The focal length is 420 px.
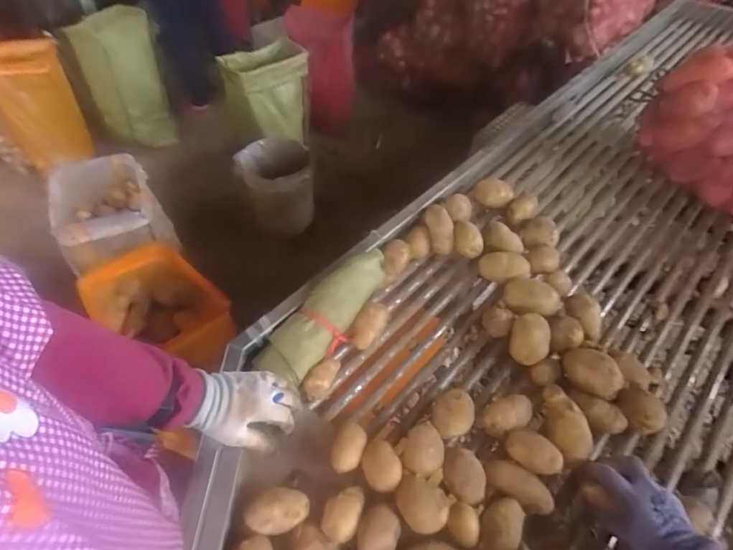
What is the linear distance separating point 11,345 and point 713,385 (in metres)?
0.92

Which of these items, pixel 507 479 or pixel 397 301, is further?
pixel 397 301

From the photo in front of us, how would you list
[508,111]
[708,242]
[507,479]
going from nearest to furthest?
[507,479]
[708,242]
[508,111]

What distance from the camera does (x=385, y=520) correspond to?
0.52 m

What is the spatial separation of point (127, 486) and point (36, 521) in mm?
117

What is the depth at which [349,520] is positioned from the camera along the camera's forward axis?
516 millimetres

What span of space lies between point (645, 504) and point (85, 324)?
63.8cm

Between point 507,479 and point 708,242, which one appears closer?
point 507,479

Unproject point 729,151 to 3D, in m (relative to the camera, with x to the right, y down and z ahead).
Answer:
(0.723, -0.245, 0.846)

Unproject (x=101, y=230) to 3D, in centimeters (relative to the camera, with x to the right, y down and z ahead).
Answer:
(-64.6, -10.8, 103.8)

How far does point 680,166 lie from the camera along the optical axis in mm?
932

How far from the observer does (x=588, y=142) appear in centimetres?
108.7

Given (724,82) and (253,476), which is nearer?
(253,476)

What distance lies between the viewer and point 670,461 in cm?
60.4

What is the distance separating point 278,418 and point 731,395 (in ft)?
2.35

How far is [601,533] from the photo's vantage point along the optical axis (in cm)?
54.3

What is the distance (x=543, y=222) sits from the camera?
80.9 cm

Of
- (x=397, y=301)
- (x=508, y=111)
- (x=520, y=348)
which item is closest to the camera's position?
(x=520, y=348)

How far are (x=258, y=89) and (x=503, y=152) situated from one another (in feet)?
4.01

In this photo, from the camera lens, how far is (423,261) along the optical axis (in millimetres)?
816

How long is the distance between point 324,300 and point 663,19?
5.260 feet

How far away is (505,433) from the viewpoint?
59.0 centimetres

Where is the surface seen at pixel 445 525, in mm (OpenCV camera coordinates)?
(97, 308, 523)
